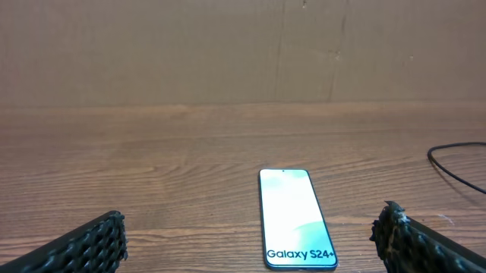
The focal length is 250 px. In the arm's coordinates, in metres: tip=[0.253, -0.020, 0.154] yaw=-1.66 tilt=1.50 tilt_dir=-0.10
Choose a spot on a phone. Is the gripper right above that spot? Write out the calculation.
Phone: at (298, 243)
Where the gripper would land: below the image
Offset right in the image ≈ 0.067 m
Offset up in the image ≈ 0.107 m
Image right, in the arm's axes = (cos(yaw), sin(yaw)) = (cos(-1.66), sin(-1.66)) = (-0.089, -0.996)
Image up, in the arm's axes = (-sin(yaw), cos(yaw)) = (0.996, -0.089)
Move = offset right * image right + offset up * image up = 0.067 * (-0.089, -0.996) + 0.107 * (0.996, -0.089) = (0.101, -0.076) m
New position = tip + move = (0.253, -0.020) + (0.101, -0.076) = (0.354, -0.096) m
Length of the move = sqrt(0.101^2 + (-0.076)^2) = 0.126 m
Lined up (within 0.02 m)? 0.126 >= 0.02, so no
